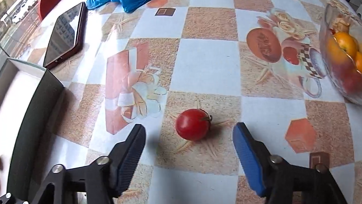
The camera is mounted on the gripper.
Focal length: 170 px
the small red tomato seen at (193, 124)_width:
25 millimeters
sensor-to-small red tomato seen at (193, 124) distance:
110 millimeters
